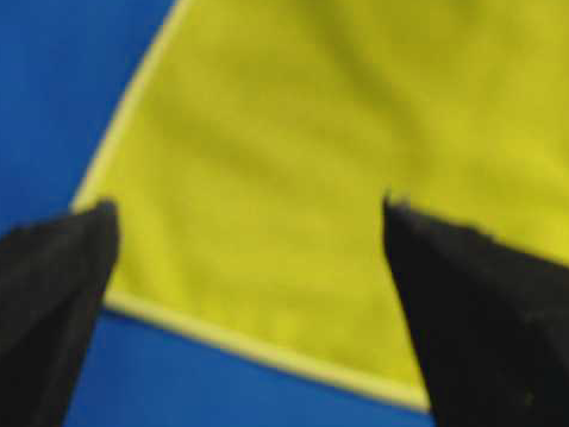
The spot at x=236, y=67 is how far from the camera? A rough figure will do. 34 centimeters
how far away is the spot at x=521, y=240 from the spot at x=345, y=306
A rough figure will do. 8 centimeters
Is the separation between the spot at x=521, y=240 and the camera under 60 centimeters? Yes
